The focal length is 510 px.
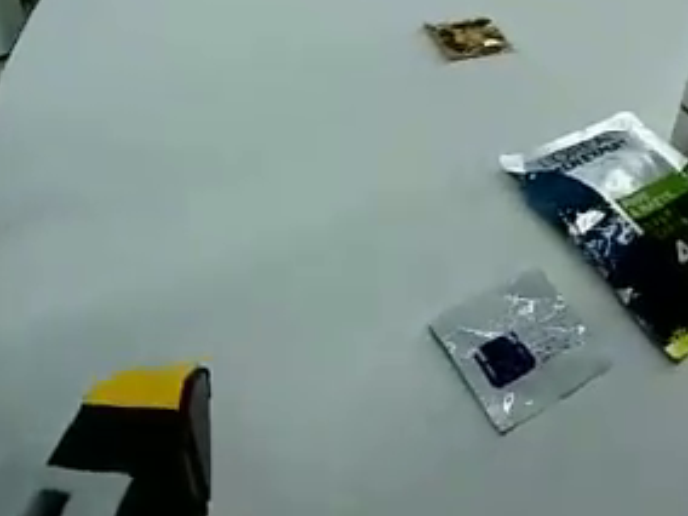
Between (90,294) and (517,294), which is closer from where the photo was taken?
(517,294)

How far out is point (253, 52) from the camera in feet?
1.37

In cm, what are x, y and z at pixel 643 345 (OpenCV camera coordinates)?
(13.9, 4.8, 21.6)

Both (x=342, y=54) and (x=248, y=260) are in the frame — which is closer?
(x=248, y=260)

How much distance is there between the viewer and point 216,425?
22.4 cm

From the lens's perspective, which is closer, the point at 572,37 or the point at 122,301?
the point at 122,301

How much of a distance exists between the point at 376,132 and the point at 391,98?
40mm

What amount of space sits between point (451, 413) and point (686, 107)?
0.805 feet

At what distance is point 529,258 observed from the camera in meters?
0.26

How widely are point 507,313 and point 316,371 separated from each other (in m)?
0.10

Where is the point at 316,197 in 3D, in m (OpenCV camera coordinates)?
(-0.017, -0.035, 0.303)

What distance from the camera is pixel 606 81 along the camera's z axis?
1.143ft

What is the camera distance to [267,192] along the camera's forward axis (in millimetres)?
309

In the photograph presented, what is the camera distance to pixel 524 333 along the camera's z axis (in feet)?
0.76

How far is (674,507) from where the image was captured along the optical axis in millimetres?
167

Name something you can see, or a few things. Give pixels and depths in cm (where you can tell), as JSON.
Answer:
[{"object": "small clear sachet", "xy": [519, 350]}, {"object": "gold packet", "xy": [466, 37], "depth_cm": 40.1}]

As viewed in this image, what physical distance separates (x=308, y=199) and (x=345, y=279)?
0.204 ft

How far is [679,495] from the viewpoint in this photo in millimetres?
170
